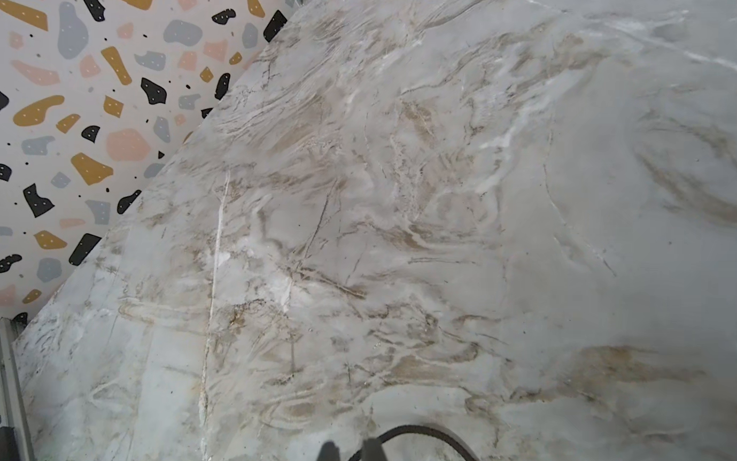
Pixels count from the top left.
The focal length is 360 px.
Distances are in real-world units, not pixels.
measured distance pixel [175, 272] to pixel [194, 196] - 11 cm
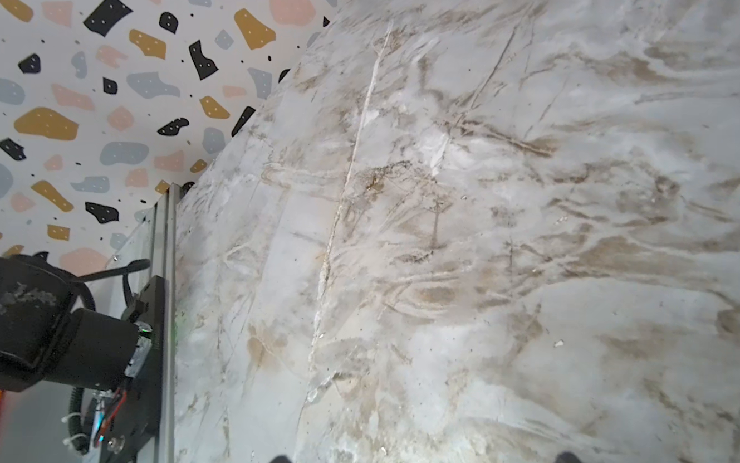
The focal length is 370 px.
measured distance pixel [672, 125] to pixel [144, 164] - 67 cm
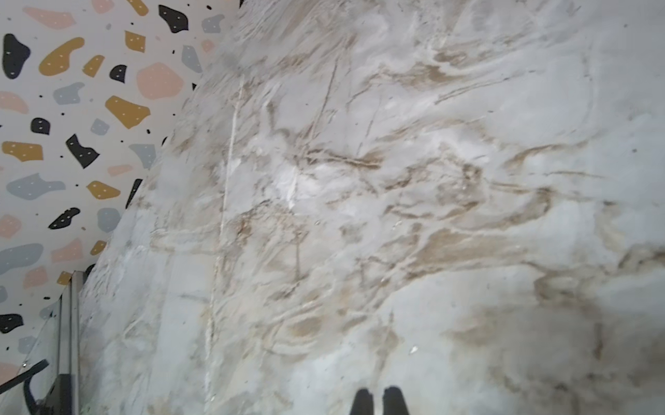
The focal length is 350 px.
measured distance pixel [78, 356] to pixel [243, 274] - 32 cm
